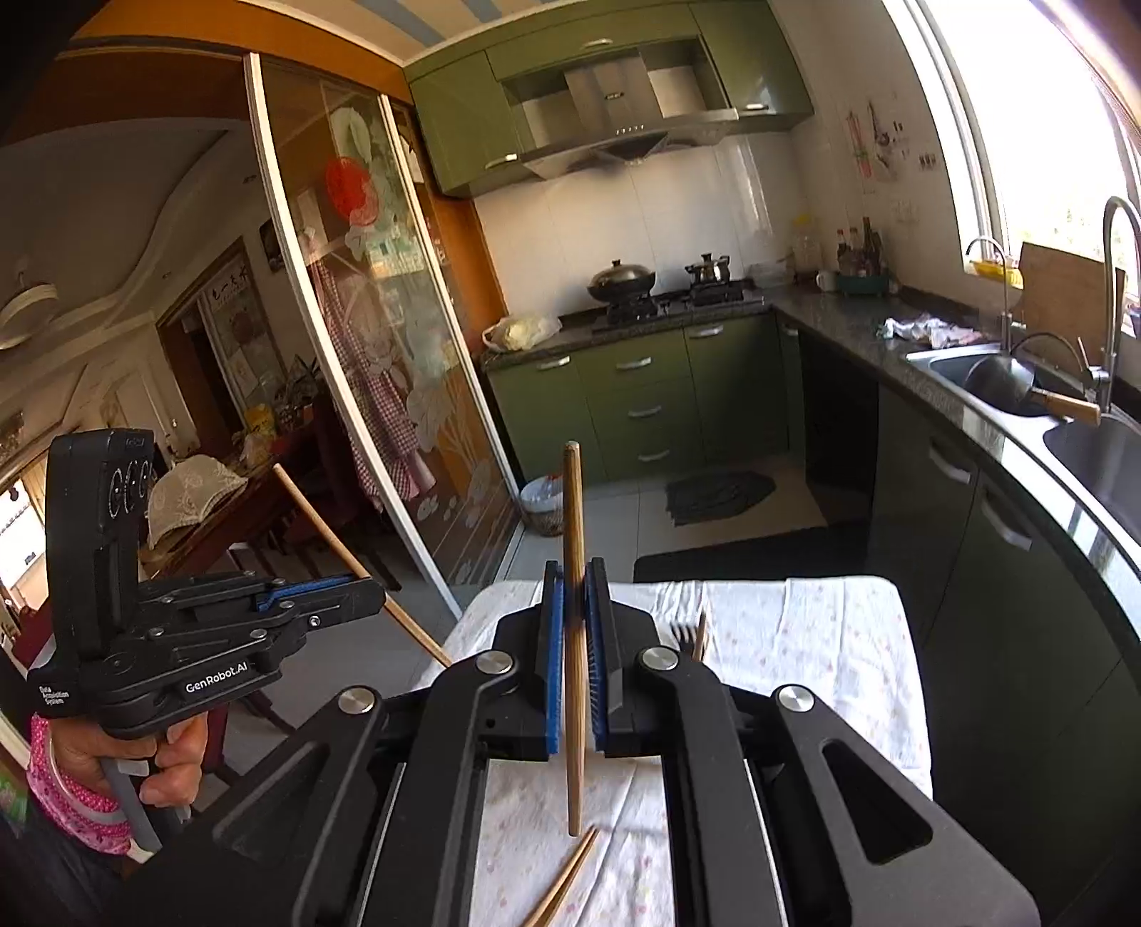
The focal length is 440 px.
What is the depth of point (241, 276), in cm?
243.2
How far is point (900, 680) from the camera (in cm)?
31.0
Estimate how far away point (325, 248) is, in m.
1.033
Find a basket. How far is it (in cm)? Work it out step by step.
Location: (540, 500)
Endpoints: (541, 477), (541, 534)
Span in pixels = 534 - 477 = 57 px
True span ≈ 27.1 cm
Depth = focal length * true span / span in pixels = 440 * 27.1 / 57 = 209.2 cm
